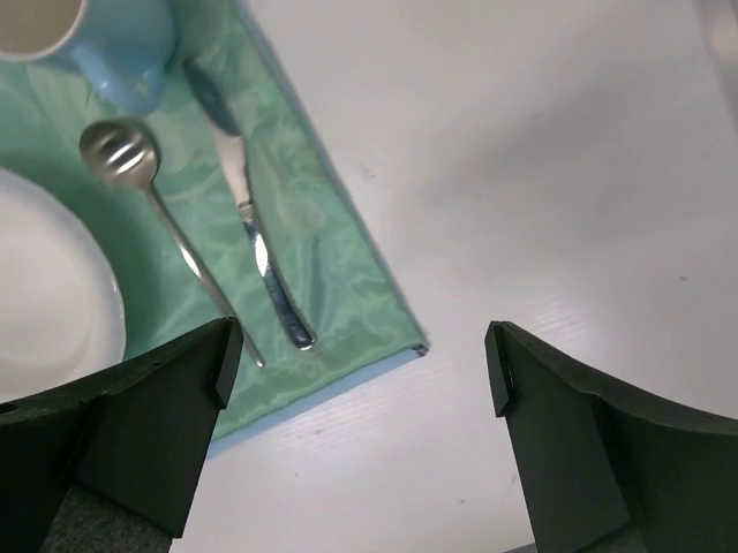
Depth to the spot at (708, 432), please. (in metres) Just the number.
0.061
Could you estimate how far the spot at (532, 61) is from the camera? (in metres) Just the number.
0.296
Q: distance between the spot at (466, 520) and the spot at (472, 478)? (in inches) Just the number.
1.6
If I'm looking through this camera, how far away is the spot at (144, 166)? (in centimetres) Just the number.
32.7
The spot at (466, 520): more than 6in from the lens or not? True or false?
true
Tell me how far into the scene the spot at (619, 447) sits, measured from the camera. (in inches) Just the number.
2.8
